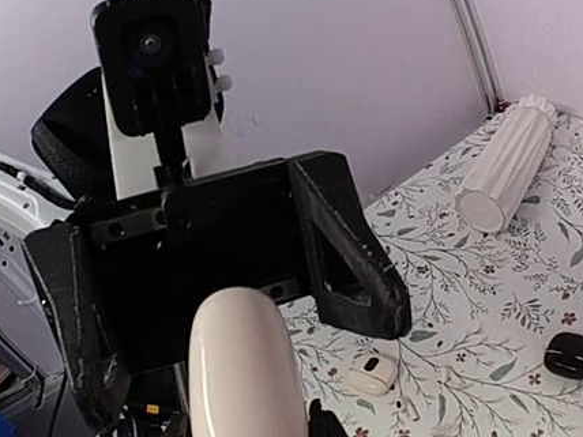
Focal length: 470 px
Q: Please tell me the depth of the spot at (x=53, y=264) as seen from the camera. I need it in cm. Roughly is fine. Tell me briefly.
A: Roughly 13cm.
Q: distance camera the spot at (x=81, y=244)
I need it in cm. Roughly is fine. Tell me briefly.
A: The spot at (x=81, y=244) sits about 14cm away.
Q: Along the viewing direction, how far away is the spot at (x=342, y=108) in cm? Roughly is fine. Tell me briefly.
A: About 76cm.
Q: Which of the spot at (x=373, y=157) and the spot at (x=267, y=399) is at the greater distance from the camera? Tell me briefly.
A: The spot at (x=373, y=157), I'd say.
